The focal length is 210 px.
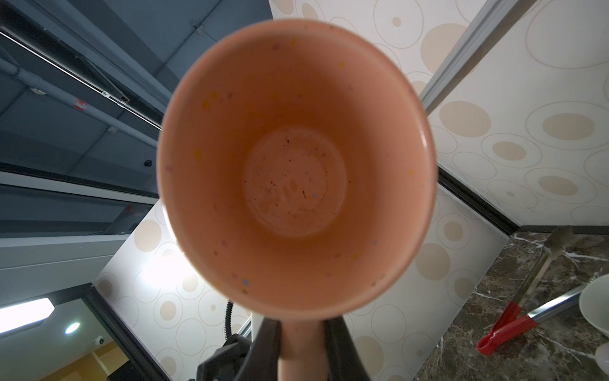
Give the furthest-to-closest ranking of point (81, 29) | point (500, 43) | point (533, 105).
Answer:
point (81, 29) → point (533, 105) → point (500, 43)

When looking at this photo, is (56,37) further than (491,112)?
Yes

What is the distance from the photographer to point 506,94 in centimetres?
37.8

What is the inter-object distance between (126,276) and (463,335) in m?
1.037

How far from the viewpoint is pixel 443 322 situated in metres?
0.635

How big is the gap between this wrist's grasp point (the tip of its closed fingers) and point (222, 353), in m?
0.101

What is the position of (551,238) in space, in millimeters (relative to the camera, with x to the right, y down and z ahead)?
(531, 102, 456)

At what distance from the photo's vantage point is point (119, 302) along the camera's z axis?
0.731 meters

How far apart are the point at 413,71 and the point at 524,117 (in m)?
0.218

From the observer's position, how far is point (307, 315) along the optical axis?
0.062 m

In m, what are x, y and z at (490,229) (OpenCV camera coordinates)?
(0.579, 0.121, 0.663)

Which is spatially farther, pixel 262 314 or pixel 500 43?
pixel 500 43

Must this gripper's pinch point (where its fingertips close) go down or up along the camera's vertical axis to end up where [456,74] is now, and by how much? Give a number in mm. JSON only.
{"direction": "up", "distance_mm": 243}

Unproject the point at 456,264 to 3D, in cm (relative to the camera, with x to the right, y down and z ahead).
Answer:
(46.9, 22.0, 65.6)

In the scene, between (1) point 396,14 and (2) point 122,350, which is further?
(2) point 122,350

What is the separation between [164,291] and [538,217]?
1121 millimetres

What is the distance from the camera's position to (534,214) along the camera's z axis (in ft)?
1.794

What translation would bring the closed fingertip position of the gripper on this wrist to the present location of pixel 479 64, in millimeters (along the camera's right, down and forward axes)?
(307, -253, 278)

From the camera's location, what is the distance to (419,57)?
17.20 inches

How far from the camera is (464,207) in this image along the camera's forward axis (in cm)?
68.0

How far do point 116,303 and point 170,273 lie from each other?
0.210 m

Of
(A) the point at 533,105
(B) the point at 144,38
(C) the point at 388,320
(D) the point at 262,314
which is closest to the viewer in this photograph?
(D) the point at 262,314

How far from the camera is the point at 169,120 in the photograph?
65 millimetres

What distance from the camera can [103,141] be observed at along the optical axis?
7.807ft

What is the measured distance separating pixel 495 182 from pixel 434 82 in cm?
34.2

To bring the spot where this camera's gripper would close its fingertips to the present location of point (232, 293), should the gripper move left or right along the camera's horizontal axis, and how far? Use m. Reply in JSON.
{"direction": "left", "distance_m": 0.020}

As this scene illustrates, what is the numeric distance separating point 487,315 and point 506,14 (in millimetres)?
570
